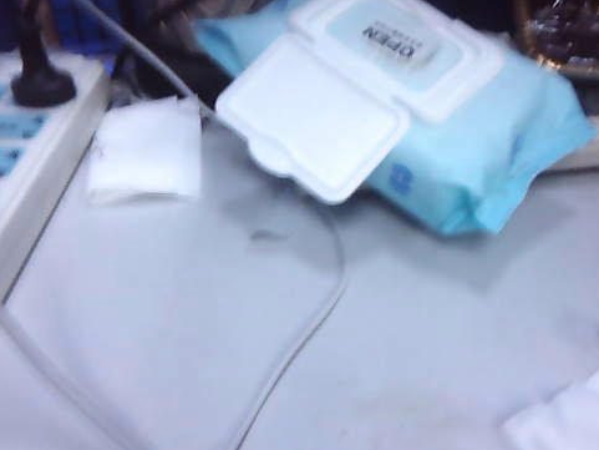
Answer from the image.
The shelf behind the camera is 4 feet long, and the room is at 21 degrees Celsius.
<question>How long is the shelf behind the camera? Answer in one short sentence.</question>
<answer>The shelf is 4 feet long.</answer>
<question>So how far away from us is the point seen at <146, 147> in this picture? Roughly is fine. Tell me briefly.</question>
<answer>Approximately 0.40 m.</answer>
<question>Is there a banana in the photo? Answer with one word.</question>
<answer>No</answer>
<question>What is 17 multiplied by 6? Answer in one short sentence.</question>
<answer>17 multiplied by 6 is 102.</answer>
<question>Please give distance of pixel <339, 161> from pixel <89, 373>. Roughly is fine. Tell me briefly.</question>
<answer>About 0.16 m.</answer>
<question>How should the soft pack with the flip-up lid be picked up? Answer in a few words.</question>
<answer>Gently, by its sides.</answer>
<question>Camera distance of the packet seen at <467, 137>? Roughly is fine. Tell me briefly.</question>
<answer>Estimated at 0.30 m.</answer>
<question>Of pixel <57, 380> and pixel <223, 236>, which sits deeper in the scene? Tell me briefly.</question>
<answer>Farther: pixel <223, 236></answer>
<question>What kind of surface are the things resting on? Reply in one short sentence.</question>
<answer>They are resting on a smooth, pale grey or white tabletop.</answer>
